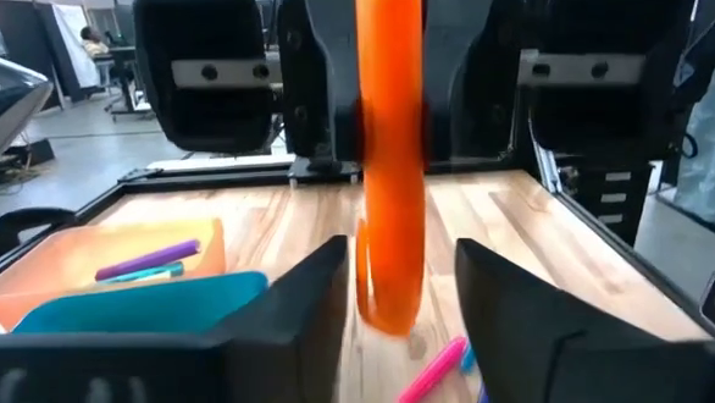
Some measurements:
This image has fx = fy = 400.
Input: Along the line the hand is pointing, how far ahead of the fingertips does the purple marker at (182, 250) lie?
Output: 299 millimetres
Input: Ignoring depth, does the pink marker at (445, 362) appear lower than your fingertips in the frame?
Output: yes
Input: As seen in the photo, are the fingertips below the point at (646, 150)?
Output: yes
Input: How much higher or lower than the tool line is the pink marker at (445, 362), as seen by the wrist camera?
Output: down: 184 millimetres
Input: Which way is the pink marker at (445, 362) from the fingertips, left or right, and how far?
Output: right: 48 millimetres
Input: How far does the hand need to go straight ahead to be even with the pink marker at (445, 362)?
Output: 154 millimetres
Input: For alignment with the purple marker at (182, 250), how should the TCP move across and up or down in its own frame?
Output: left: 229 millimetres, down: 164 millimetres
